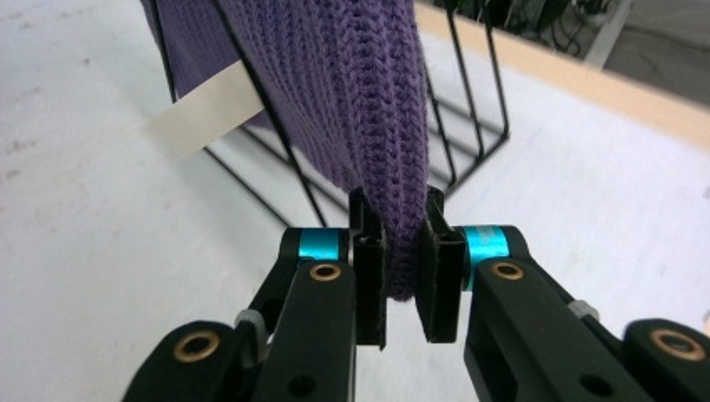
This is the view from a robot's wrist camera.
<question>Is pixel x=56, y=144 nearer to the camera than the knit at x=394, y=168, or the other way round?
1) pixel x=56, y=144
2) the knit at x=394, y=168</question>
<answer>2</answer>
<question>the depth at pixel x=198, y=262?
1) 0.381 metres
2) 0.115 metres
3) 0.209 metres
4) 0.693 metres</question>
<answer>3</answer>
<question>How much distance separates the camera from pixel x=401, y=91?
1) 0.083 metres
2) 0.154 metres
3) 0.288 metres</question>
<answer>1</answer>
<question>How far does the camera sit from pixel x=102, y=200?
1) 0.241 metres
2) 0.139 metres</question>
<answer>1</answer>
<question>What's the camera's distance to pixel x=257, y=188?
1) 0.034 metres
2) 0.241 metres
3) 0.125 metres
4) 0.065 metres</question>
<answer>2</answer>
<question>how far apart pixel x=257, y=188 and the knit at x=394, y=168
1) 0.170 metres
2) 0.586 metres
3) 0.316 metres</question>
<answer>1</answer>
